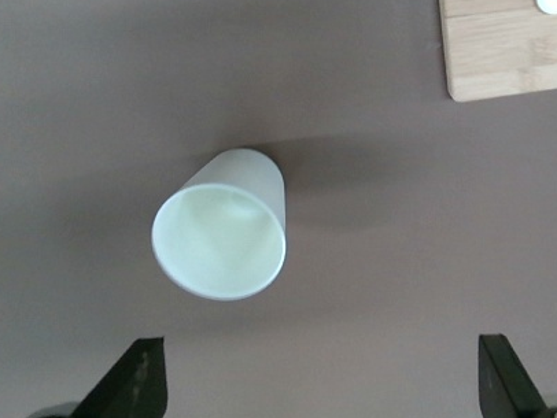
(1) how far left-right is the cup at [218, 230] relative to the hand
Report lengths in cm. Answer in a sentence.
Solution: The left/right displacement of the cup at [218, 230] relative to the tool tip is 8.1 cm to the left.
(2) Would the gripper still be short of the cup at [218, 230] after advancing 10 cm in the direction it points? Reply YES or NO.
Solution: YES
